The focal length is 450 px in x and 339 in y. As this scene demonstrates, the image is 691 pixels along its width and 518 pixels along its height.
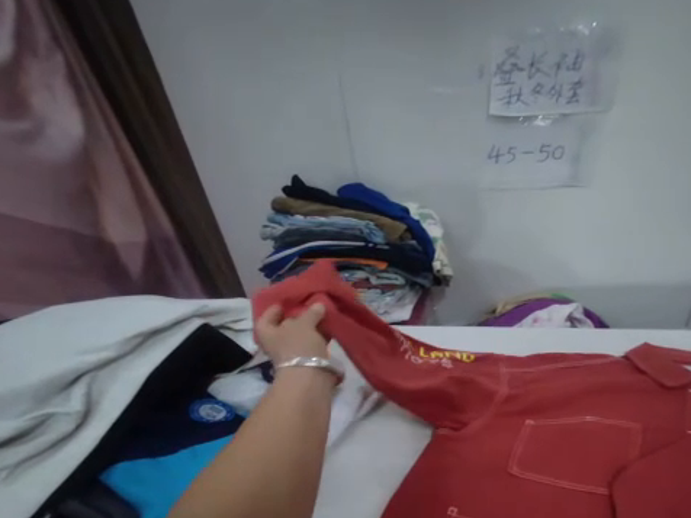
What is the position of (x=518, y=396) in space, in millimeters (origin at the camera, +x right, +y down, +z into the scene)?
(241, 247, 570)

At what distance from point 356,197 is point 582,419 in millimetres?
1059

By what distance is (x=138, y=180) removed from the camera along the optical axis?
1973 mm

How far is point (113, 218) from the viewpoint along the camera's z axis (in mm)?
1844

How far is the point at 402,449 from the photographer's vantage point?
51.3cm

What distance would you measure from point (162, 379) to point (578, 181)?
49.78 inches

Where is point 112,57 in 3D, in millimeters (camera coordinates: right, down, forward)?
(-745, -827, 1953)

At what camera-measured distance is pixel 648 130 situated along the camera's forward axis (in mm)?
1215

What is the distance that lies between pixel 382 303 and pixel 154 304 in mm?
631

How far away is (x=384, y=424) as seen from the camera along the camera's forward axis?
0.58m

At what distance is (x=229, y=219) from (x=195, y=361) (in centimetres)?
102.9

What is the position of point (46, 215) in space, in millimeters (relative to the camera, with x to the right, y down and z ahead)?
(-783, -126, 1422)

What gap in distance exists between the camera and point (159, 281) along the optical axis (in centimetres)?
196.9

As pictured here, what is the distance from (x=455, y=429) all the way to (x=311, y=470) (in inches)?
11.56

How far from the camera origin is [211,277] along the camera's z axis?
2210mm

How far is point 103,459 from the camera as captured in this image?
1.469 feet

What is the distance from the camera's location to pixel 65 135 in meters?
1.55
